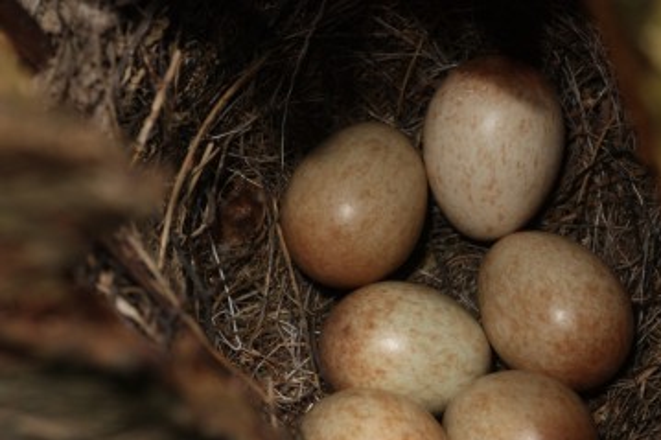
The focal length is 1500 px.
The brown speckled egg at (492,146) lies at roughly 16.4 cm from the camera.
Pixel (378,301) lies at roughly 16.3 cm from the camera.
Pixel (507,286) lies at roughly 16.4 cm from the camera.
